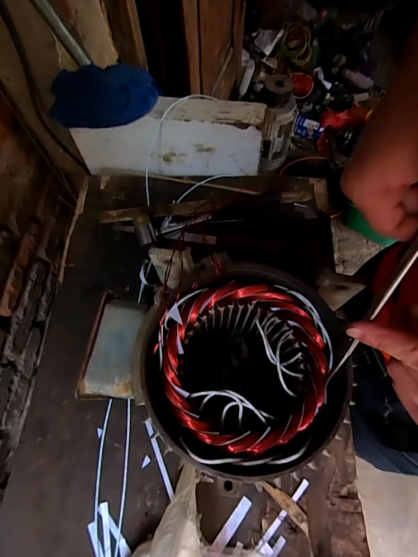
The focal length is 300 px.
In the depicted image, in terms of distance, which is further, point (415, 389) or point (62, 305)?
point (62, 305)

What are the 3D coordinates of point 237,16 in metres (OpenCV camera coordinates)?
(0.103, -0.931, 1.076)

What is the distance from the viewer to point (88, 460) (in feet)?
1.362

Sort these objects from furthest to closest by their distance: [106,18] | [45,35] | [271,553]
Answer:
[106,18] > [45,35] > [271,553]

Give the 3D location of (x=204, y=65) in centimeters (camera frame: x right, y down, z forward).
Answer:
(-1.8, -77.2, 109.9)

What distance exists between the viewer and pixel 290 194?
565 millimetres

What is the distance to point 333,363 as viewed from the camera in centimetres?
27.9

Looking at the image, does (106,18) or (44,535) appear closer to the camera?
(44,535)

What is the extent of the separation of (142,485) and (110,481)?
0.044m

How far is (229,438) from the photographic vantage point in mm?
258

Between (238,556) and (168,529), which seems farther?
(238,556)

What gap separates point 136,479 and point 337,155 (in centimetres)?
160.1

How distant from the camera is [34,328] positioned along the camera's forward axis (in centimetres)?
75.2

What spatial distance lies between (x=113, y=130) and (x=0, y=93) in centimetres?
25.3

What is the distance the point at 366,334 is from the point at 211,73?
4.040 ft

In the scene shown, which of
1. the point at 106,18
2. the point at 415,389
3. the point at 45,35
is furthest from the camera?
the point at 106,18

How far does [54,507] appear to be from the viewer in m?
0.397

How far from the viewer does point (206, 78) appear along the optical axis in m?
1.154

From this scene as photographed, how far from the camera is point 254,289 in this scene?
1.009 feet

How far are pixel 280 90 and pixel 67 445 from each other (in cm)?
129.4

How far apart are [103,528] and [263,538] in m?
0.206

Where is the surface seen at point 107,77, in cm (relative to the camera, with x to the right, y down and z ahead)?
(-17.1, -34.0, 51.0)

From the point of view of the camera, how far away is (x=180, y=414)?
10.43 inches
